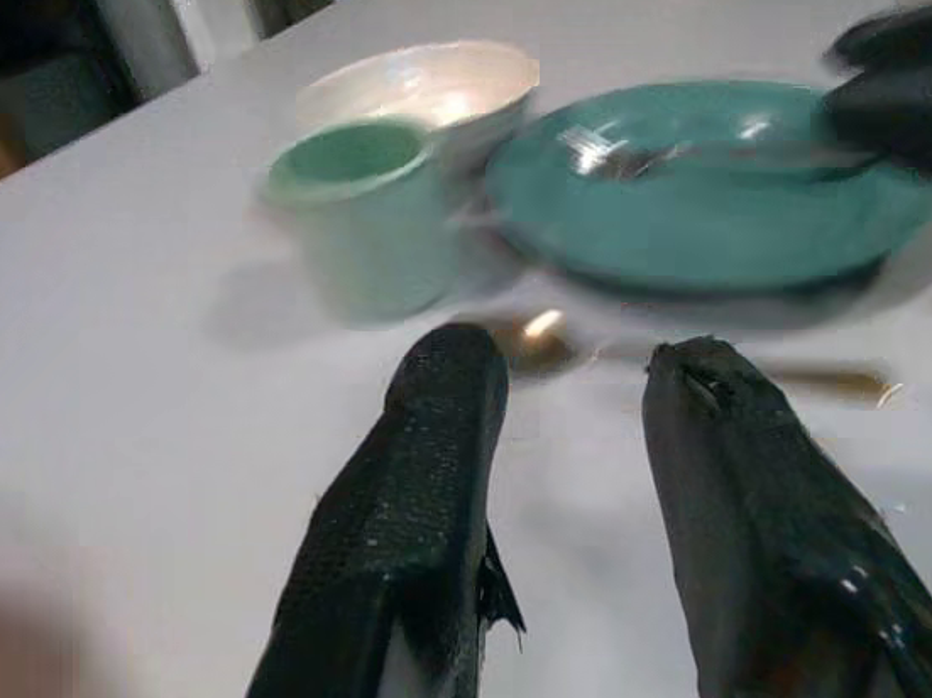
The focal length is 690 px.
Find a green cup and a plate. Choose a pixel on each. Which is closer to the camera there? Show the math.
Green cup: at (361, 191), depth ~ 29.6 cm
Plate: at (702, 225), depth ~ 37.1 cm
Compare the depths: 29.6 < 37.1
Closer: green cup
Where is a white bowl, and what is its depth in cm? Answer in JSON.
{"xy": [466, 90], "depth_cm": 48.9}
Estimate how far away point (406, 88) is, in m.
0.497
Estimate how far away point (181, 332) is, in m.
0.369
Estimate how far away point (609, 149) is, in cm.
43.8
